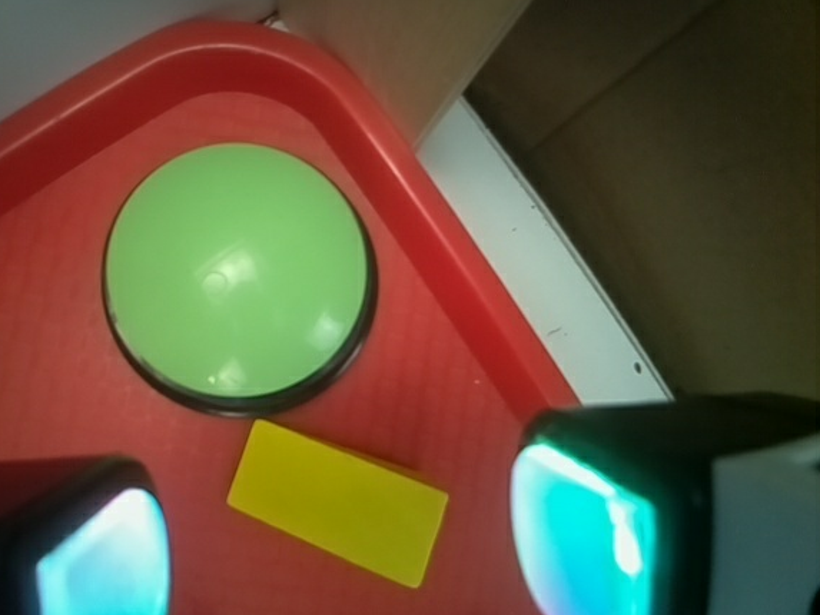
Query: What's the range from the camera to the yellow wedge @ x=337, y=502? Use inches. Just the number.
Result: 5.5
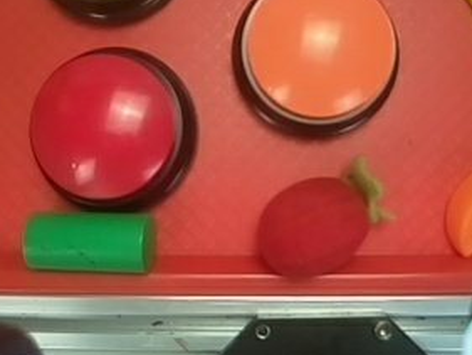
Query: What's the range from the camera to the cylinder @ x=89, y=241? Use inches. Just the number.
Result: 10.4
